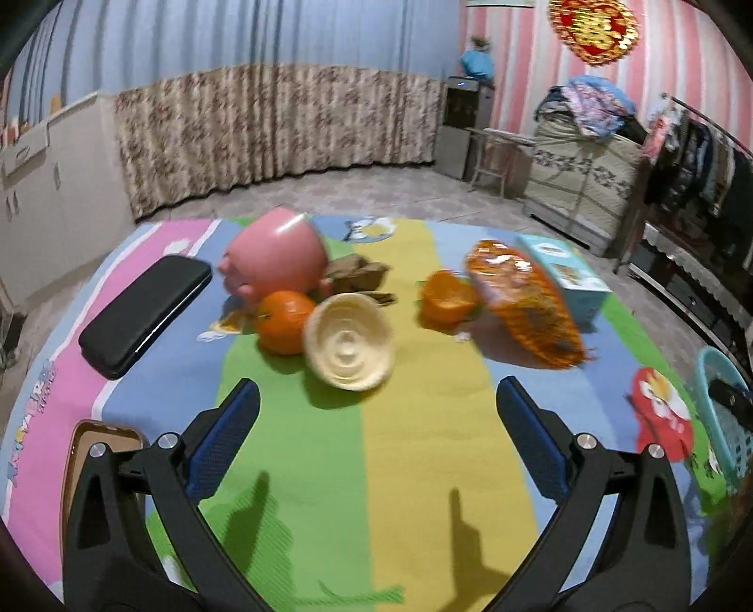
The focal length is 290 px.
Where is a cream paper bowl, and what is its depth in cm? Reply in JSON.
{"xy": [348, 334], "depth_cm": 19.2}
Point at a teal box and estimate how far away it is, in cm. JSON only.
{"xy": [564, 273], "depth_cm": 24.1}
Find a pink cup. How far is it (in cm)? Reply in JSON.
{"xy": [277, 254], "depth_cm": 20.3}
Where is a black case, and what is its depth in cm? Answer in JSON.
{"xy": [145, 315], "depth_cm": 19.4}
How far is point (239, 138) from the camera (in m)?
1.69
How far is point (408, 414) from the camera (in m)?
0.17
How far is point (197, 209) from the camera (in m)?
1.64
